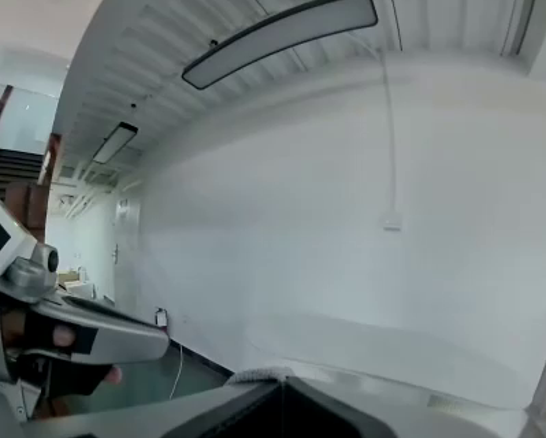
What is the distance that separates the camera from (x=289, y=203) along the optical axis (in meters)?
1.390

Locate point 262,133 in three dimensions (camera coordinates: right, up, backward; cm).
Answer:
(-8.8, 68.3, -165.8)

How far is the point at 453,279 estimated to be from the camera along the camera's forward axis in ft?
2.599

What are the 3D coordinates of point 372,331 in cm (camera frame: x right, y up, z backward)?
(55.9, -59.8, -93.9)

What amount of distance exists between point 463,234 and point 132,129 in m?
2.762

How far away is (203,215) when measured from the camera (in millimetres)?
1843

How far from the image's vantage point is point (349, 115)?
4.264 ft

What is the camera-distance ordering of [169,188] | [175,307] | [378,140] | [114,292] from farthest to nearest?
[114,292]
[169,188]
[175,307]
[378,140]

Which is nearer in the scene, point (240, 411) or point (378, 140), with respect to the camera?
point (240, 411)

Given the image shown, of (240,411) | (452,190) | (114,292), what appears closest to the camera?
(240,411)

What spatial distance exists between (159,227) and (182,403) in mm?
2548

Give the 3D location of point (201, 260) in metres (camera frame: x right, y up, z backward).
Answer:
(-0.636, -0.352, -1.756)

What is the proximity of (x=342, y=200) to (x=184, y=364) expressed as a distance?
1953 millimetres

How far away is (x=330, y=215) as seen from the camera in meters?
1.222

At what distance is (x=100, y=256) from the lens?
3.544 metres

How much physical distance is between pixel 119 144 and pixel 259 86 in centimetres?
161.3

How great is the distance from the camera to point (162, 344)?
0.439 ft

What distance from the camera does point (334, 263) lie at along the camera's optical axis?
114.6 centimetres

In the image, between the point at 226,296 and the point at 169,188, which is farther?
the point at 169,188

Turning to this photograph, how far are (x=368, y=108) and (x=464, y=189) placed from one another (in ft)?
2.462

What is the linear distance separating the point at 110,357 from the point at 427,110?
159.4cm

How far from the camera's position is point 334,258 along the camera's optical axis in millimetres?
1153

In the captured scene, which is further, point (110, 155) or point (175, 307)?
point (110, 155)
